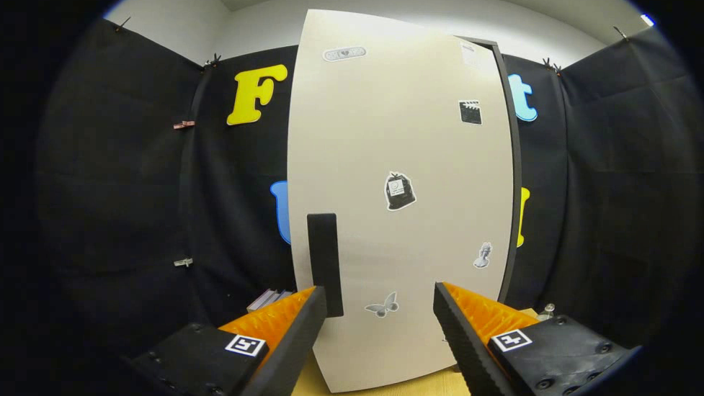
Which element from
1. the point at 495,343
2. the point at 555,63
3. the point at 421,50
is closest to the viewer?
the point at 495,343

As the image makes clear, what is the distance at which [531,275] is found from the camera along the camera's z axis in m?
0.845

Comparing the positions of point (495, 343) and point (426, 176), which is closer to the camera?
point (495, 343)

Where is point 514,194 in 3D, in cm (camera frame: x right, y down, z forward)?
(27.1, -0.5, 32.9)

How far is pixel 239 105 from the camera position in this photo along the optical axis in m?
0.830

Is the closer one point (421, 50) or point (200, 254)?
point (421, 50)

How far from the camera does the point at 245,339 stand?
75 mm

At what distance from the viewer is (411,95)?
0.291 meters

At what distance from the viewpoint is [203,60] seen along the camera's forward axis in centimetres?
85.1

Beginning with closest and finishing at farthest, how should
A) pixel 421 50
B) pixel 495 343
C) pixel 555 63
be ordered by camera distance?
pixel 495 343, pixel 421 50, pixel 555 63

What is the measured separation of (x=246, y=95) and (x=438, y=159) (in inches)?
34.50

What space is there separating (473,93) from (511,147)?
4.85 inches

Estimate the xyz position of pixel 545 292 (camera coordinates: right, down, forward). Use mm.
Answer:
(991, 602, 836)

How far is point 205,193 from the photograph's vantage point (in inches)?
34.19

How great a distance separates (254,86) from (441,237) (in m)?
0.945

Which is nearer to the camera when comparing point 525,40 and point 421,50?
point 421,50

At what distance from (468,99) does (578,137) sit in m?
0.954

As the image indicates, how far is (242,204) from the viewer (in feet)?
2.837

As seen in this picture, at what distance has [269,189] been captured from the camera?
850mm

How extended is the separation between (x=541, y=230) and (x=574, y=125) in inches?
24.30

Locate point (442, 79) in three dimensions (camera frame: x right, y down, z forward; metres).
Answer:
(0.132, -0.206, 0.297)

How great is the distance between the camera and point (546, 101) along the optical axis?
0.735 metres

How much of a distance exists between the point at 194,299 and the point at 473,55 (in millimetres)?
1382
